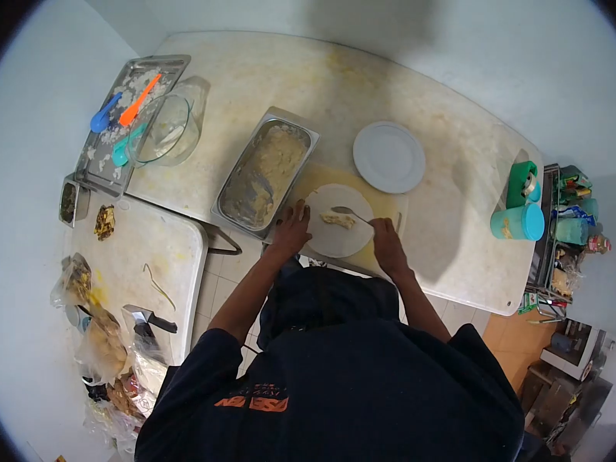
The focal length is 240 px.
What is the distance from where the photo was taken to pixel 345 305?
448mm

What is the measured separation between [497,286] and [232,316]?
854 millimetres

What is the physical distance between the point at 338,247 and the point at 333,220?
7.6cm

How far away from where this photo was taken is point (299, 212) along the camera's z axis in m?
0.621

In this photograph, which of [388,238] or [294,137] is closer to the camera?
[388,238]

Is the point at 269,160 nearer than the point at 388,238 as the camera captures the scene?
No

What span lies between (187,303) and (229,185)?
1.290 ft

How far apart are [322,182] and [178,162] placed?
461 millimetres

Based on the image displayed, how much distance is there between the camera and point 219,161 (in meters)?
0.690

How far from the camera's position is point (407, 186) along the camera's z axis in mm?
661

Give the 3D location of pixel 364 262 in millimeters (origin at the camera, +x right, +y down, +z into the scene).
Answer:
(156, 86, 636)

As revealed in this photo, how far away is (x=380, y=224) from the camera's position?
1.767 feet

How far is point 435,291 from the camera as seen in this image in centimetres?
64.9

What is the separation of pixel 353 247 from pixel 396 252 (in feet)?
0.505

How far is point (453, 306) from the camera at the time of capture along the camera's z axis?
1419 millimetres

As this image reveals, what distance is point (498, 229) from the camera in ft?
2.089

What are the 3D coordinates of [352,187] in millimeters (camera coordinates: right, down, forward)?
(126, -124, 668)

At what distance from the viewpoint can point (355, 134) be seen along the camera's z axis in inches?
26.15

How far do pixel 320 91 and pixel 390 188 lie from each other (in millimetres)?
378

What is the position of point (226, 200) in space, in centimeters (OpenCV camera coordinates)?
(-22.8, -8.7, 63.4)
